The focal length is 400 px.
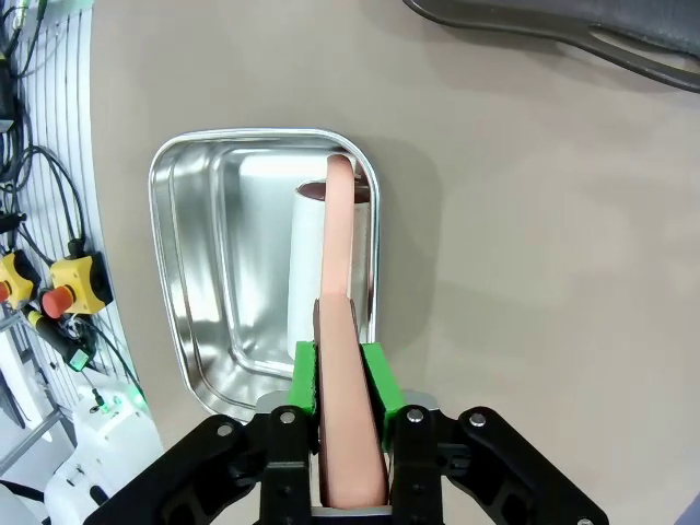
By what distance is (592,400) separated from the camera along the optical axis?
237 mm

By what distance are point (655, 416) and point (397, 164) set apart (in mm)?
271

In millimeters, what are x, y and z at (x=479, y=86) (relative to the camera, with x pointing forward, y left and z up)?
(191, -69, 98)

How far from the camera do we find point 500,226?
21.5 cm

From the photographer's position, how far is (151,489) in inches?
2.96

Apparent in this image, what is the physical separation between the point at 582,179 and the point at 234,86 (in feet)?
0.702

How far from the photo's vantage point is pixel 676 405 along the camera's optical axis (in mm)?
220

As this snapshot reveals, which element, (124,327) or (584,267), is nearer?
(584,267)

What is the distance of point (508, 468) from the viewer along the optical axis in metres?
0.086

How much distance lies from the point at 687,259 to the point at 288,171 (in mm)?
261

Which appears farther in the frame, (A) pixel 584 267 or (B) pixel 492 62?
(A) pixel 584 267

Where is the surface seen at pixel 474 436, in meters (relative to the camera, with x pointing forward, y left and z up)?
(0.097, -0.033, -0.045)

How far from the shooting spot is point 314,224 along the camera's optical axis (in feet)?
0.626

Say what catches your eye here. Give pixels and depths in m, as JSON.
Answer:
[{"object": "small rectangular steel pan", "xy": [187, 272], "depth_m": 0.236}, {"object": "flat salmon-pink strip", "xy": [341, 242], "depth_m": 0.161}, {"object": "table", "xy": [526, 272], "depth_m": 0.220}]

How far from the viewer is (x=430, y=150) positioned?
211 mm

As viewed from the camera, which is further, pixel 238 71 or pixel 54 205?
pixel 54 205

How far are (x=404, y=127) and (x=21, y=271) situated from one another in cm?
71.4

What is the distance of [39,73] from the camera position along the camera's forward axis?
0.419 metres
